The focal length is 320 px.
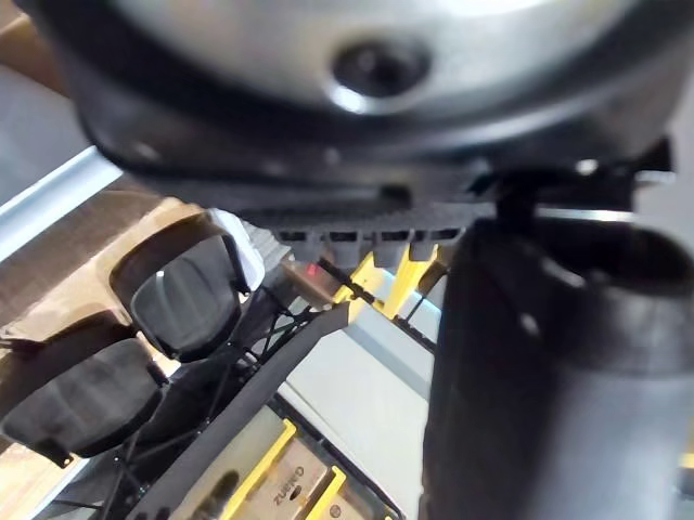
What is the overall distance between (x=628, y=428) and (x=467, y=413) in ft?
0.07

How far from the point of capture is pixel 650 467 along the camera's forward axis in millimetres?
49

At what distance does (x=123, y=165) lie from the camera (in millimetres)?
55

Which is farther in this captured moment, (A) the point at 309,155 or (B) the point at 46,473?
(B) the point at 46,473

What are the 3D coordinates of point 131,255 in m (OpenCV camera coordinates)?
(-0.258, -0.029, 0.362)

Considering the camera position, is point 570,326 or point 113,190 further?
point 113,190

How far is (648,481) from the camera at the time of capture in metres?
0.05

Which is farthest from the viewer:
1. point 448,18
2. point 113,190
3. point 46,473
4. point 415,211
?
point 46,473

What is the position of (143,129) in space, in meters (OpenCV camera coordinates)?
(-0.034, -0.023, 0.050)

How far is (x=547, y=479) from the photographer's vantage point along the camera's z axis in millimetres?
51

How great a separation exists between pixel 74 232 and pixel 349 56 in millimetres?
389

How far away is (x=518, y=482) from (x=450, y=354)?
22 mm

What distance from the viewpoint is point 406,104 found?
0.05 meters

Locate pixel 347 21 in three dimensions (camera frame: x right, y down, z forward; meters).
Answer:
(-0.002, -0.034, 0.042)

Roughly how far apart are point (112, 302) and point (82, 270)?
6.2 cm

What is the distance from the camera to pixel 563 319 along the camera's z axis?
0.04 metres

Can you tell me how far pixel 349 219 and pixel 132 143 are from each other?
0.133 feet

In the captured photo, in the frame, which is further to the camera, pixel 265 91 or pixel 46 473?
pixel 46 473

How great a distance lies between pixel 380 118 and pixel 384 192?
13 millimetres

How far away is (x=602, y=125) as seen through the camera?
4.7 cm

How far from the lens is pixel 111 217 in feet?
1.09

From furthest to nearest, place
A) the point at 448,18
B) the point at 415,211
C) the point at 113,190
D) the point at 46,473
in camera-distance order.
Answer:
1. the point at 46,473
2. the point at 113,190
3. the point at 415,211
4. the point at 448,18

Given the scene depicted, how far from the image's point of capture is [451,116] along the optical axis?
0.155 feet
